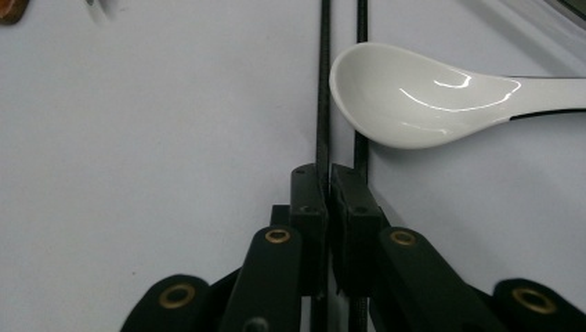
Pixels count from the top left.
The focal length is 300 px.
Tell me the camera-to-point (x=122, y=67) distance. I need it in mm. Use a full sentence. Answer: The depth of point (x=122, y=67) is 132 millimeters.
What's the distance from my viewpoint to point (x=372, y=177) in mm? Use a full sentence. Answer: The range from the camera to point (x=372, y=177) is 115 millimeters.
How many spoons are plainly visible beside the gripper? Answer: One
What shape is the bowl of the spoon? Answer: A rounded oval
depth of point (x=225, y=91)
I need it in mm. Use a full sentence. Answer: Seen from the camera, point (x=225, y=91) lies at a depth of 127 millimeters.
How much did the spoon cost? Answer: The photo can't show what the spoon cost.
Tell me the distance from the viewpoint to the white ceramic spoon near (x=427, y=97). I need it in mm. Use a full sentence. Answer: In this image, the depth of the white ceramic spoon near (x=427, y=97) is roughly 117 millimeters.
